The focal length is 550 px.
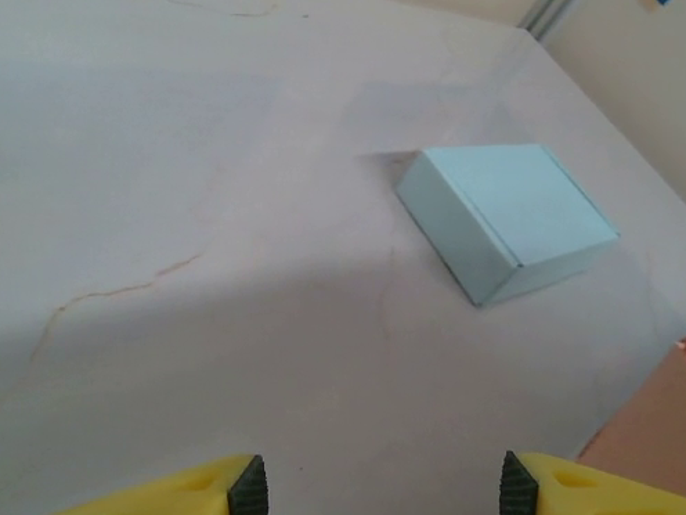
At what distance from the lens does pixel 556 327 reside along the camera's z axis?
37.4 centimetres

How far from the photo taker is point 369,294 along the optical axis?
312 millimetres

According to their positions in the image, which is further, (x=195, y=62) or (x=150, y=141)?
(x=195, y=62)

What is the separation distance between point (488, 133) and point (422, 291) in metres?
0.242

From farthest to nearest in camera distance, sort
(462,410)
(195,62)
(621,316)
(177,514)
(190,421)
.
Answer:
(621,316), (195,62), (462,410), (190,421), (177,514)

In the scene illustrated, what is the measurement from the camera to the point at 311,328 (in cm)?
27.8

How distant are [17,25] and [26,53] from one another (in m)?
0.024

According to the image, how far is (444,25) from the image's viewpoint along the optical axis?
0.636 m

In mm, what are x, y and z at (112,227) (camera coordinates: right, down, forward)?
(-108, -14, 263)

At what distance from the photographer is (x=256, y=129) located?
0.358m

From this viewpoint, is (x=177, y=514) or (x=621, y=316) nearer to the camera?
(x=177, y=514)

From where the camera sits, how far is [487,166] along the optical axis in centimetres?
38.1

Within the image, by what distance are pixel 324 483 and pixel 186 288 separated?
10.9 centimetres

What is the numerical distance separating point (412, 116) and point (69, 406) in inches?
13.86

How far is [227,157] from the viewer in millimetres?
330

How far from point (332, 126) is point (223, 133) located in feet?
0.298

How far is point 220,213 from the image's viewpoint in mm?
299

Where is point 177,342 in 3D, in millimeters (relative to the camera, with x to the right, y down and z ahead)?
(-72, 37, 241)

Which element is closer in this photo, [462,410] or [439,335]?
[462,410]

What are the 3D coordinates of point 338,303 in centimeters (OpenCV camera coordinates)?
(-0.2, 2.5, 29.7)

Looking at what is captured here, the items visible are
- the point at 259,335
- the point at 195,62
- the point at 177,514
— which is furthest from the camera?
the point at 195,62

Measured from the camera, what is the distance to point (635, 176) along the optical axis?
63.1cm

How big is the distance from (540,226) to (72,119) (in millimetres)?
286
